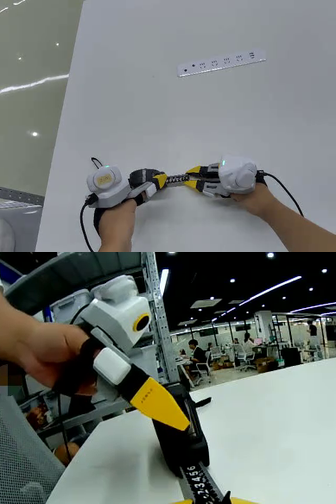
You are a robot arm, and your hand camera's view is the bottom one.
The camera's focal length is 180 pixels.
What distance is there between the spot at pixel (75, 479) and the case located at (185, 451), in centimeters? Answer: roughly 17.9 centimeters
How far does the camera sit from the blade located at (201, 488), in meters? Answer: The depth is 0.116 meters.
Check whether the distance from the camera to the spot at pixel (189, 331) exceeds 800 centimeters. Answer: No
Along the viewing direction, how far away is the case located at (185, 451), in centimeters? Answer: It's 15.4 centimeters away.
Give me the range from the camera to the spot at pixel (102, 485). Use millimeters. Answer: Estimated at 180 millimeters.
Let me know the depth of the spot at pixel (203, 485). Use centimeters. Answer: Maybe 12.0 centimeters.
